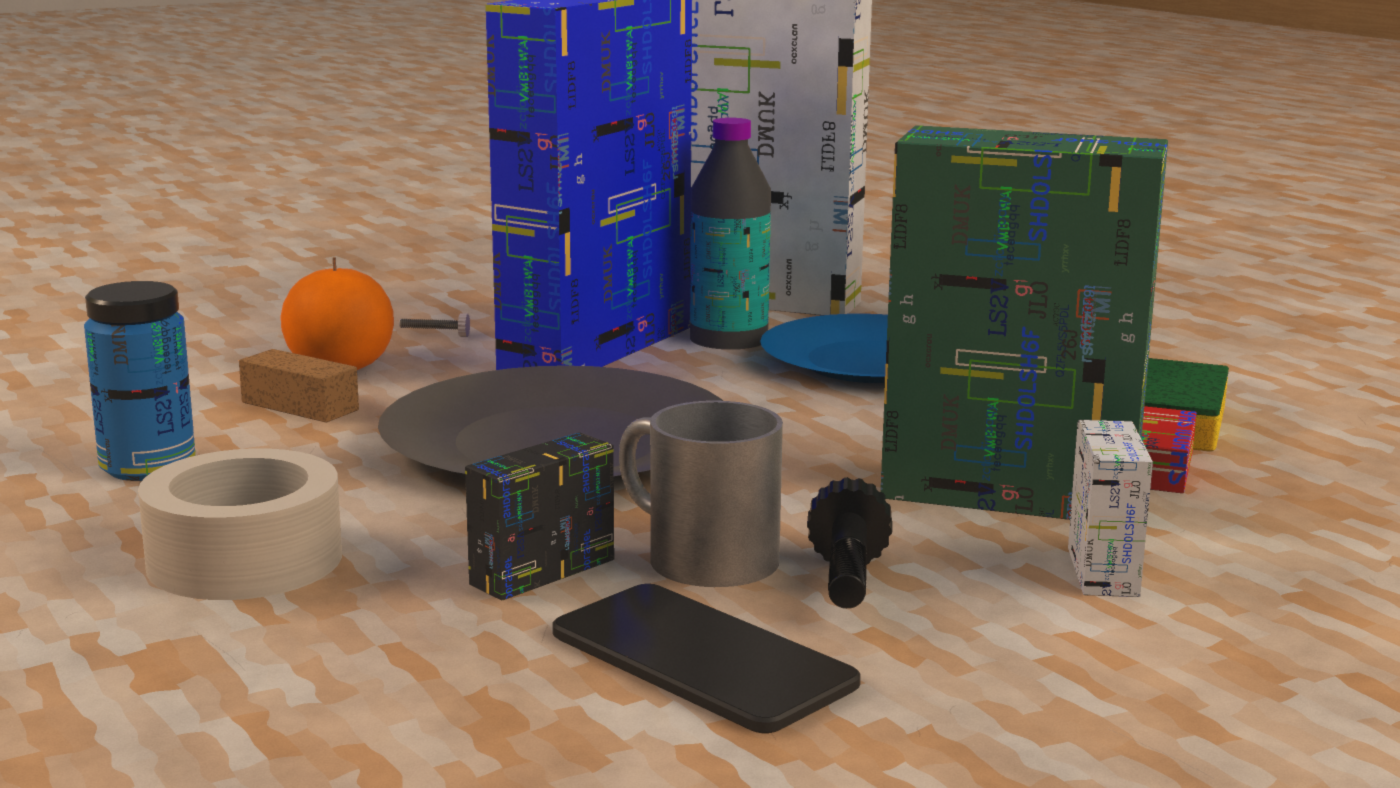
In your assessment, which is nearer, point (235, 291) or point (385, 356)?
point (385, 356)

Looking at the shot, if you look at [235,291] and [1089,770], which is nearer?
[1089,770]

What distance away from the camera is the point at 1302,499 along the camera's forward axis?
1113mm

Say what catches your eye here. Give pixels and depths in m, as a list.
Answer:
- plate [528,412]: 1.250 m

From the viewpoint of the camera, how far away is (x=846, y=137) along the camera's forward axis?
1.461 meters

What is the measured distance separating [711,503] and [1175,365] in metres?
0.465

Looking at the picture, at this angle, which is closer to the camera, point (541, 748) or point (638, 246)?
point (541, 748)

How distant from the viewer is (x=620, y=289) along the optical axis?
1371mm

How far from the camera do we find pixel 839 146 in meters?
1.465

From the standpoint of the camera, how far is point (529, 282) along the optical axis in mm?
1313

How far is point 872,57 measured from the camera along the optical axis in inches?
123.81

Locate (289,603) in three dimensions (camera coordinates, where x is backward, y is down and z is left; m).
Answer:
(-0.955, 0.113, 0.221)

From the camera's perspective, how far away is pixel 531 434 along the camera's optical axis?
120.6cm

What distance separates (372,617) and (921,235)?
0.387m

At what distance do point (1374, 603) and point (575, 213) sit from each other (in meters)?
0.618

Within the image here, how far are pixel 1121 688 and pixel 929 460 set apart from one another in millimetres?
254

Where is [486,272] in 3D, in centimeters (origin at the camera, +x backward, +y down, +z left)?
(-164.8, -11.3, 19.8)

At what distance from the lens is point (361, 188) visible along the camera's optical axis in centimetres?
201.3
